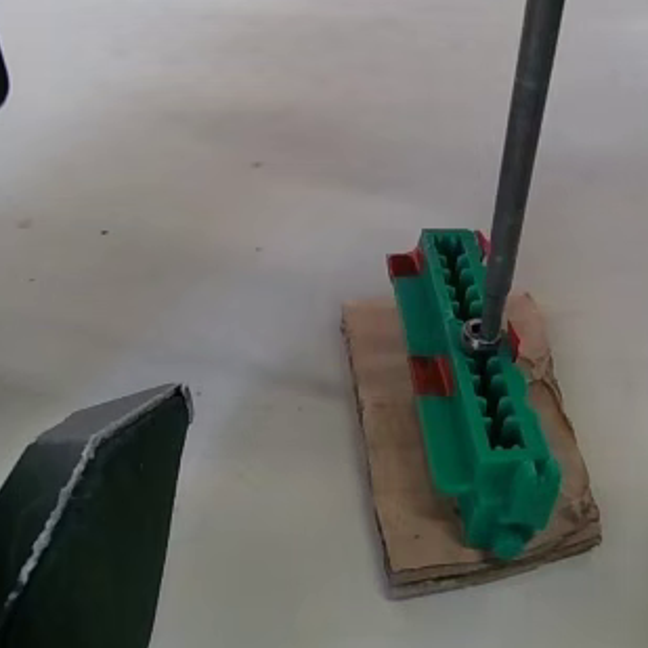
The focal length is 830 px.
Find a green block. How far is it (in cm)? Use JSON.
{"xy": [487, 456], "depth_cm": 9.2}
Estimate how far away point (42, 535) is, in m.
0.064
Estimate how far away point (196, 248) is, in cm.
14.5
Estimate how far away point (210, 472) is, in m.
0.110
